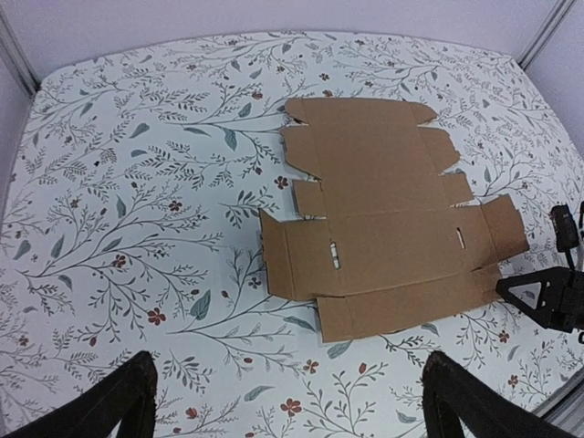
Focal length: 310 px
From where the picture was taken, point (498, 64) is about 23 in away.
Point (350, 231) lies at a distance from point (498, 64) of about 25 in.
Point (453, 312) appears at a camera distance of 13 in.
